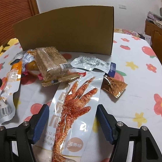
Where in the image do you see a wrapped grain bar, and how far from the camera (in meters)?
(51, 62), 0.138 meters

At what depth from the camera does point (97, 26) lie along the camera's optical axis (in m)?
0.17

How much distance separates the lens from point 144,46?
254 mm

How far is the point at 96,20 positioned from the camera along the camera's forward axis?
6.10 inches

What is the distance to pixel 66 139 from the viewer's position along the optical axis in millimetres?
84

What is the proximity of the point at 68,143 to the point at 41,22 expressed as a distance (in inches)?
10.01

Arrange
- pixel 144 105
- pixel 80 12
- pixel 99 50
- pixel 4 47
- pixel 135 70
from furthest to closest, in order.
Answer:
pixel 4 47 > pixel 99 50 > pixel 135 70 > pixel 80 12 > pixel 144 105

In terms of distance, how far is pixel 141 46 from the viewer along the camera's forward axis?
0.830ft

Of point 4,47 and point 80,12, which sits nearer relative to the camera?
point 80,12

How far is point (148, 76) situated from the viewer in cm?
15.9

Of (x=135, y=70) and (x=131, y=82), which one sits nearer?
(x=131, y=82)

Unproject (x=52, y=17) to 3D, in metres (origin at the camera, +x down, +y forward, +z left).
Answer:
(-0.149, 0.164, 0.062)

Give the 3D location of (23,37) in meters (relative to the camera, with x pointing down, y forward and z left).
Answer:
(-0.144, 0.223, 0.179)

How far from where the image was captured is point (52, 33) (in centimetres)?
20.1

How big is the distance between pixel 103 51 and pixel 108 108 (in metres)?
0.14

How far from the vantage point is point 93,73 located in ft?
0.49

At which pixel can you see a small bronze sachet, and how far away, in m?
(115, 86), 0.134 m

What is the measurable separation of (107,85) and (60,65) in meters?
0.08

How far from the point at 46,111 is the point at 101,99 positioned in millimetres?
82
